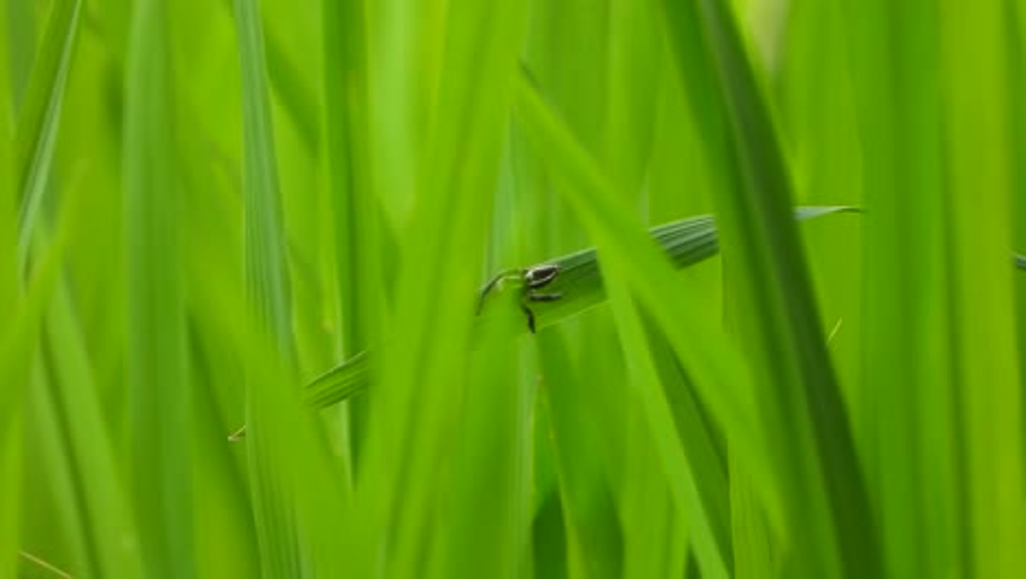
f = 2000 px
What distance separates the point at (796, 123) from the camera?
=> About 32.8 cm.
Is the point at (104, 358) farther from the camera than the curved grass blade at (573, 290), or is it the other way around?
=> The point at (104, 358) is deeper.
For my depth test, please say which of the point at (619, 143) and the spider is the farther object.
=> It's the point at (619, 143).
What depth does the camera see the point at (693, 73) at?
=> I'd estimate 23.0 cm.
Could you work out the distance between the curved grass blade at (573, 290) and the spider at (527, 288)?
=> 1.4 cm
